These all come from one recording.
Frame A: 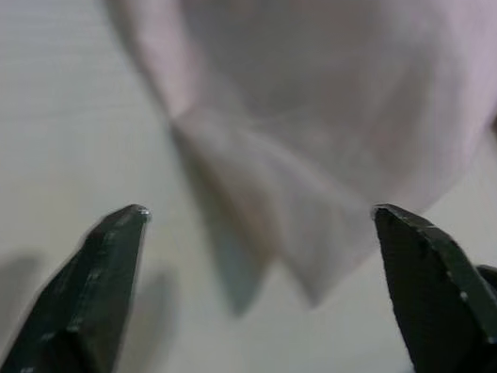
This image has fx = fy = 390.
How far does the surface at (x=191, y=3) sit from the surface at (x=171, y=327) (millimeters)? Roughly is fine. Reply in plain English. approx 184 millimetres
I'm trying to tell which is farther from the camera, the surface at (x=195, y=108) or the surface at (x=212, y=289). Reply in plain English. The surface at (x=195, y=108), I'd say.
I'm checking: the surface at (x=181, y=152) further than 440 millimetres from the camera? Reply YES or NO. NO.
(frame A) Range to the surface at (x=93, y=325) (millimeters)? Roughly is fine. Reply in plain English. The camera is 69 millimetres from the surface at (x=93, y=325).
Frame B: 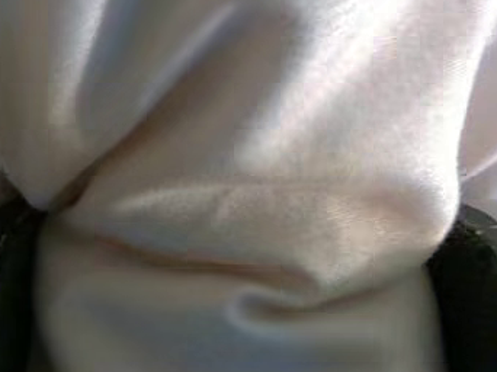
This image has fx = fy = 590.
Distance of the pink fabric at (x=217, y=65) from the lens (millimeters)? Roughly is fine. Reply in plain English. Approximately 64 millimetres.
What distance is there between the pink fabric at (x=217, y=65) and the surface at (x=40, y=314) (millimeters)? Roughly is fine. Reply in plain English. Looks like 44 millimetres.
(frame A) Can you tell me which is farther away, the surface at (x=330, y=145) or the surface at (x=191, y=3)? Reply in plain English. The more distant is the surface at (x=191, y=3).
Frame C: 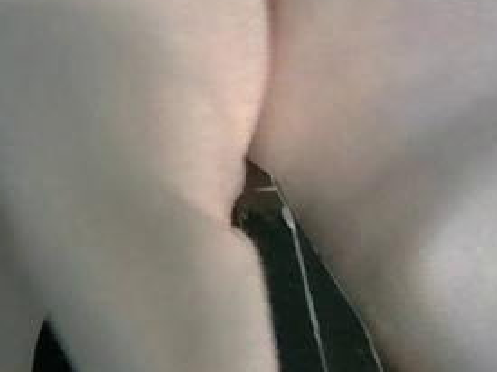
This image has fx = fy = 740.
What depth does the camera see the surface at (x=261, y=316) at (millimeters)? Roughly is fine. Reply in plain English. It's roughly 67 millimetres from the lens.
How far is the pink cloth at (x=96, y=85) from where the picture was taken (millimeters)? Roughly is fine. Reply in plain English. Its depth is about 72 millimetres.
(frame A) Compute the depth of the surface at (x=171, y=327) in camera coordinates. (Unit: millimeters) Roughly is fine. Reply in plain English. Somewhere near 162 millimetres.
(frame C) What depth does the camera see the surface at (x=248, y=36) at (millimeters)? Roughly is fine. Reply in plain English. Looks like 91 millimetres.
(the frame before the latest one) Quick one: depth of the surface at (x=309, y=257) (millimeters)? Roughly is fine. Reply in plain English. It's 75 millimetres away.
